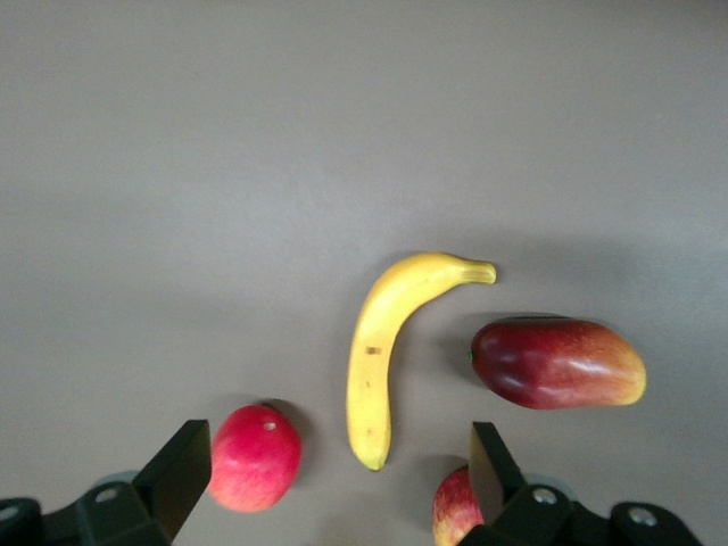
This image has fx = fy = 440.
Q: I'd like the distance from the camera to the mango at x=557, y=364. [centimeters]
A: 30 centimetres
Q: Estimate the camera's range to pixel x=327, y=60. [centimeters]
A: 35 centimetres
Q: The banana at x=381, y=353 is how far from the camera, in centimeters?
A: 33 centimetres
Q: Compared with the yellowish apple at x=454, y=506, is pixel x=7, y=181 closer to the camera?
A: No
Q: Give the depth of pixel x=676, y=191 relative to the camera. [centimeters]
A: 32 centimetres
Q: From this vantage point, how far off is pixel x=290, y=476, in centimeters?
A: 35 centimetres
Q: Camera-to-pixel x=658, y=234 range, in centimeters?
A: 33 centimetres
